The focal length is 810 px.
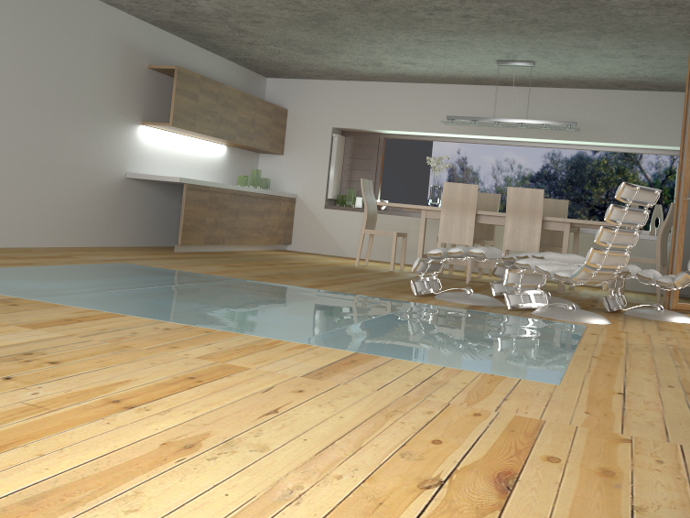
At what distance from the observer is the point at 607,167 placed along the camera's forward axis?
10.6 m

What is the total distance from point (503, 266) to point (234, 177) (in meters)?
5.07

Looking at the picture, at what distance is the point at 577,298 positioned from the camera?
25.7 feet

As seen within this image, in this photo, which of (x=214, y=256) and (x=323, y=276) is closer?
(x=323, y=276)

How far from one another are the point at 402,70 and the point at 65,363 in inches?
319

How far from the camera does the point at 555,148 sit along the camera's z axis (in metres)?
10.8

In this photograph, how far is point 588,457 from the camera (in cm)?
220

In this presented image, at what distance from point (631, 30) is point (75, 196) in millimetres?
5404

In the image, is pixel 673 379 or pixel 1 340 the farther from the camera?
pixel 673 379

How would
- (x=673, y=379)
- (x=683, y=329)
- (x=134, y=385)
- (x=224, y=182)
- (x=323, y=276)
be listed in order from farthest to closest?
(x=224, y=182), (x=323, y=276), (x=683, y=329), (x=673, y=379), (x=134, y=385)

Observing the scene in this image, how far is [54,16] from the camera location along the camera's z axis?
7.19 meters

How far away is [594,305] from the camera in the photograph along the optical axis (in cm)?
727

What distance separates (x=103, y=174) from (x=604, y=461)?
6939mm

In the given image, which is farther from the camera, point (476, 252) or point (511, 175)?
point (511, 175)

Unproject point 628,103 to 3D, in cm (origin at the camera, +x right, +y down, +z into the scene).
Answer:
(349, -192, 1005)

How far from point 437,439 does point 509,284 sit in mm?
3888

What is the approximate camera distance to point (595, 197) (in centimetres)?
1061

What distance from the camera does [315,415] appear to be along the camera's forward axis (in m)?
2.32

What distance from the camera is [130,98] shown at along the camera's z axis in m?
8.47

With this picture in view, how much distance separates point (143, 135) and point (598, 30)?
4805 millimetres

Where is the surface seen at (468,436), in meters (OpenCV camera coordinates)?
(0.34, 0.48, 2.28)

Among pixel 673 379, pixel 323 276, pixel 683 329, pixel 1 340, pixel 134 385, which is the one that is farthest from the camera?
pixel 323 276

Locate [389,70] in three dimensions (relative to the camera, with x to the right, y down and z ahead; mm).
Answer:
(560, -2378, 10107)
